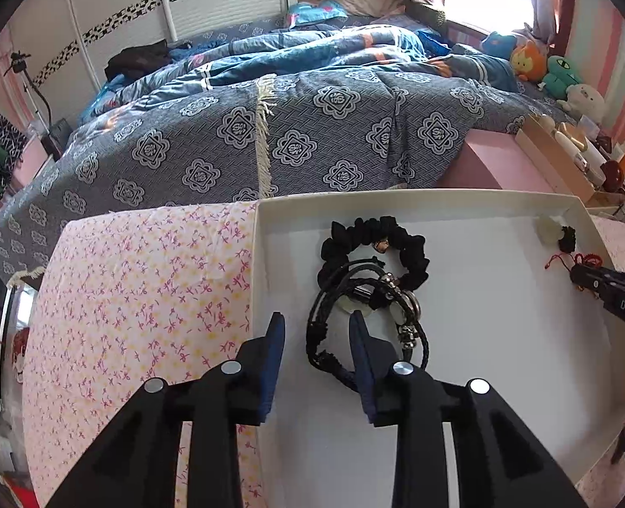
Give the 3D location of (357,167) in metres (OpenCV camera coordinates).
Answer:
(0.089, -0.172, 0.494)

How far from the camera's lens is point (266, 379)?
0.077 metres

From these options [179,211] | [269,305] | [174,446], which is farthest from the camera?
[179,211]

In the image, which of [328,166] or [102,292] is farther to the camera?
[328,166]

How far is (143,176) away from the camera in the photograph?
411mm

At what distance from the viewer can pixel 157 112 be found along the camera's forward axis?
0.408m

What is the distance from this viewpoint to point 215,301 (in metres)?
0.160

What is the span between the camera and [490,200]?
0.550 feet

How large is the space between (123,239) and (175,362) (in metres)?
0.131

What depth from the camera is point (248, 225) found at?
191 millimetres

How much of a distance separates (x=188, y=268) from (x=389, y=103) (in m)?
0.414

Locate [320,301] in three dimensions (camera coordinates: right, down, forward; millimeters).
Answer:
(4, 25, 138)

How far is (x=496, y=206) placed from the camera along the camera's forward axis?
0.565 ft

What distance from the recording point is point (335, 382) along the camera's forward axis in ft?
0.427

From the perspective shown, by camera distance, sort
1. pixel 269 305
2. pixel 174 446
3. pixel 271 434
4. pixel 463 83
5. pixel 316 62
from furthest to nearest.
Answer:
pixel 316 62 → pixel 463 83 → pixel 269 305 → pixel 271 434 → pixel 174 446

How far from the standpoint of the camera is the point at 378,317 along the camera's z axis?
148 millimetres

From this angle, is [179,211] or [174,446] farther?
[179,211]

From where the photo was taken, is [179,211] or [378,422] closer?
[378,422]

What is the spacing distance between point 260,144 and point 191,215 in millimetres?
266

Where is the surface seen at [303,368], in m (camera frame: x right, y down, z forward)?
(-0.005, 0.064, 0.135)

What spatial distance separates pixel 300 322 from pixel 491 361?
0.418 ft

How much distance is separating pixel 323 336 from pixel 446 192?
0.126m

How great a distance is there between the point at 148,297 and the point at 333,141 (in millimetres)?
399
